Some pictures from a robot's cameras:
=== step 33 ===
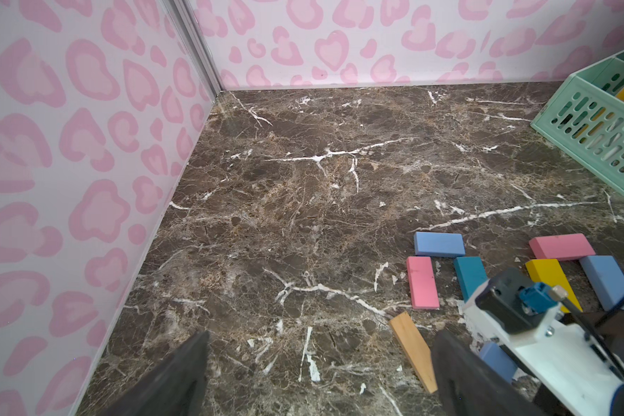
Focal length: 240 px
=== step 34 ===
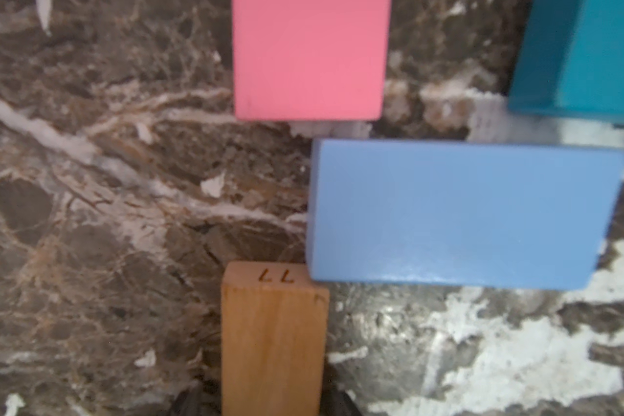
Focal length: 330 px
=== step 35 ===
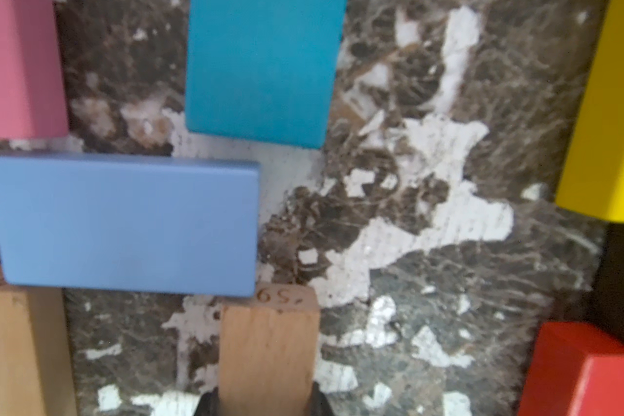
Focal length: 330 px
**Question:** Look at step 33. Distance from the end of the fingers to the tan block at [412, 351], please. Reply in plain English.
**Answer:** From the end effector fingertips to the tan block at [412, 351] it is 222 mm.

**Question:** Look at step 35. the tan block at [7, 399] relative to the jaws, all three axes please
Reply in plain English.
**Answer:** The three-part move needed to put the fingertips on the tan block at [7, 399] is 70 mm left, 8 mm up and 3 mm back.

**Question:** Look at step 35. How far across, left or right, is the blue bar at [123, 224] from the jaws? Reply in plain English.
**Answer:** Taken left-right from the claw, the blue bar at [123, 224] is located 32 mm left.

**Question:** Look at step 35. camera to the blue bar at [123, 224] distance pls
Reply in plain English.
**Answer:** Measured from the camera, the blue bar at [123, 224] is 74 mm away.

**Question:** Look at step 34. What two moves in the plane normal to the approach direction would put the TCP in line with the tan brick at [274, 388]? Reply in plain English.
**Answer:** Lining the jaws up with the tan brick at [274, 388] requires a translation of 3 mm right and 18 mm up.

